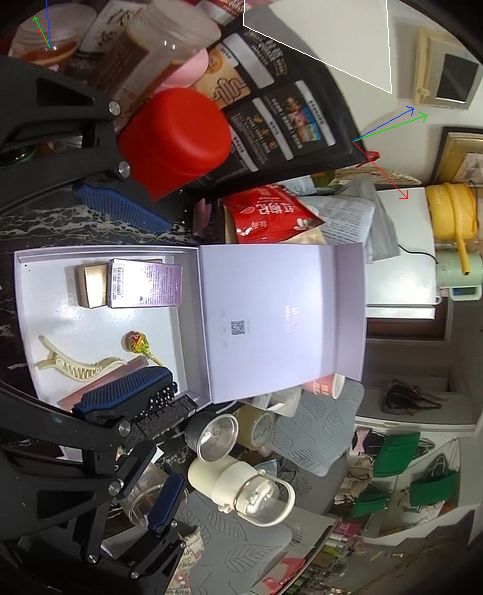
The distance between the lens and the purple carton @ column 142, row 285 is 229mm.
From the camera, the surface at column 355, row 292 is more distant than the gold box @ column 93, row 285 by 116mm.
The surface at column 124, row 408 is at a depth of 77mm.
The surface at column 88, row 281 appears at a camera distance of 197mm.
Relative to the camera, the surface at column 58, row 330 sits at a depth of 200mm.
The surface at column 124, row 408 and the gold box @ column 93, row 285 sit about 167mm from each other.
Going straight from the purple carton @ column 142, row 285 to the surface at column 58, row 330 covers 115mm.
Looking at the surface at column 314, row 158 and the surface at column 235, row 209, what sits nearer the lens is the surface at column 314, row 158.
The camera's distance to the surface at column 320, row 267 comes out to 334mm.
